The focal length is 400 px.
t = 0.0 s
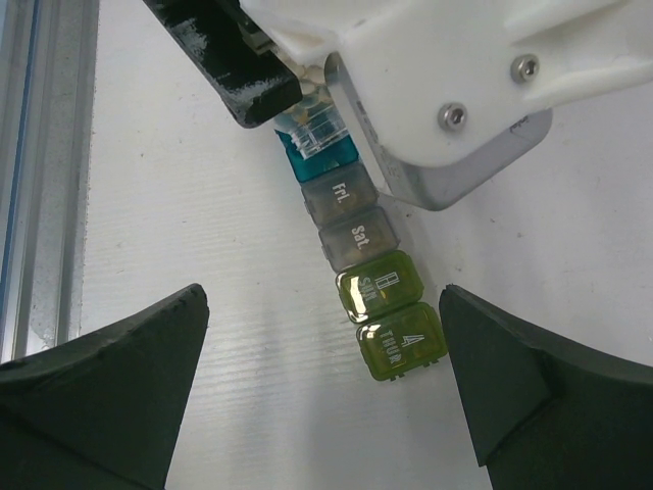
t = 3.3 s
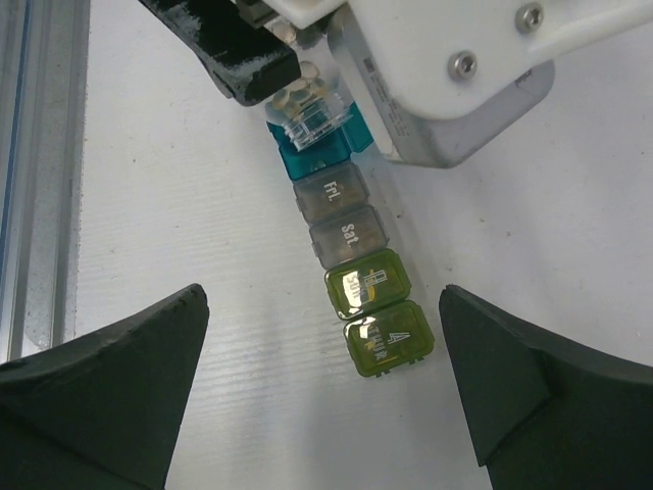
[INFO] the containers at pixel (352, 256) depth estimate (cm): 21.2
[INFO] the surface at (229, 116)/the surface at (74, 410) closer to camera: surface at (74, 410)
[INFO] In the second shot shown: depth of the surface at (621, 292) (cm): 20.8
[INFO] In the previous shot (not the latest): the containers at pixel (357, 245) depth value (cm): 21.2
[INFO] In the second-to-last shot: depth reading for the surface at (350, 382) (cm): 21.5
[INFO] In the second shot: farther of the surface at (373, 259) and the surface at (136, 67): surface at (136, 67)
